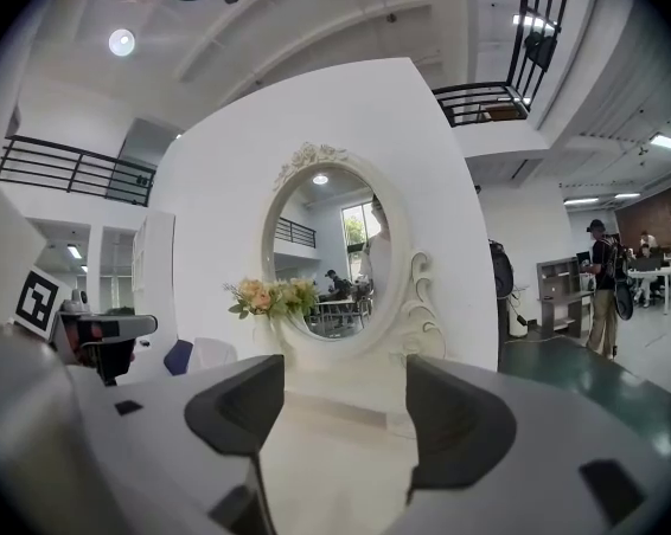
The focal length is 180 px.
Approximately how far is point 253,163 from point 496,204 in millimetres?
3590

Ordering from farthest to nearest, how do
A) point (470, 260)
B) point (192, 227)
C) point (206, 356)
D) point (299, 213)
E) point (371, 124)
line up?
point (192, 227), point (206, 356), point (299, 213), point (371, 124), point (470, 260)

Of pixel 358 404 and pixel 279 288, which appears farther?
pixel 279 288

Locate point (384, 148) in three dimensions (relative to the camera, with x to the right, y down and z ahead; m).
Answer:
(0.144, -0.354, 0.465)

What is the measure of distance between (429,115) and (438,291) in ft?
1.788

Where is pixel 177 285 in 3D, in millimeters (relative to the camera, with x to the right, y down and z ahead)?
(-1252, 140, 1149)

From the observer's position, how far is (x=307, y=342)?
1.760 ft

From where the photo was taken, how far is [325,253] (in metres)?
0.596

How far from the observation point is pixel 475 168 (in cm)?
178.4

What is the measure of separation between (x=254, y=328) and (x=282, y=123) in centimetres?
87.8

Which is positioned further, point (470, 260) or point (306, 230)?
point (306, 230)

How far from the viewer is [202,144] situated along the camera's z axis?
3.623ft

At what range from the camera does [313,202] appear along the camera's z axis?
61.4 cm

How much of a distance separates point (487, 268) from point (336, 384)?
1.654ft

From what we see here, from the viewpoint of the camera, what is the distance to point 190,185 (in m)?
1.124

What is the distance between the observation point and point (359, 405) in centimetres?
33.0

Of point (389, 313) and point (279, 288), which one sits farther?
point (279, 288)

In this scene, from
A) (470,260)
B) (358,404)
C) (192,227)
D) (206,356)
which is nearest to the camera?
(358,404)

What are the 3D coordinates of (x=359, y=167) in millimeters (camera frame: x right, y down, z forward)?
(69, -290, 478)

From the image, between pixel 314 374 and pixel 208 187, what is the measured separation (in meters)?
1.188

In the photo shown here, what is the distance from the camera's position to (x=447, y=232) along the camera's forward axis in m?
0.401

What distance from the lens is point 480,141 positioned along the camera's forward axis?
4.785ft

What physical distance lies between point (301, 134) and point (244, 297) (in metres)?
0.624
